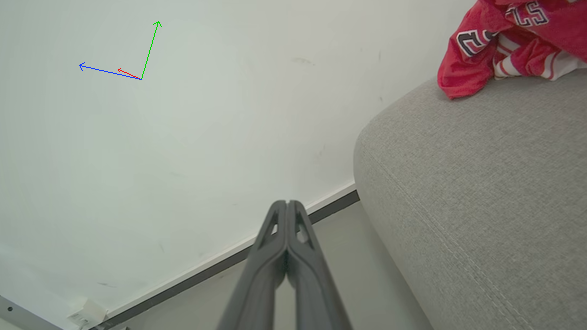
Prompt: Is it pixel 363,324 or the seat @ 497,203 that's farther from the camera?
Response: Pixel 363,324

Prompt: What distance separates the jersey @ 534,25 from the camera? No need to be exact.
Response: 23 cm

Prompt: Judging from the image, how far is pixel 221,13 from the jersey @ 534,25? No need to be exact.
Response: 52 cm

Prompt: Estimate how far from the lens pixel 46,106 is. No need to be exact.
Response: 59 cm

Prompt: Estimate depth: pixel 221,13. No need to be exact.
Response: 56 cm

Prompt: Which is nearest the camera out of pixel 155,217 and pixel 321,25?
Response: Pixel 321,25

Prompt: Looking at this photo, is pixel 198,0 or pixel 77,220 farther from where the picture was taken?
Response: Pixel 77,220

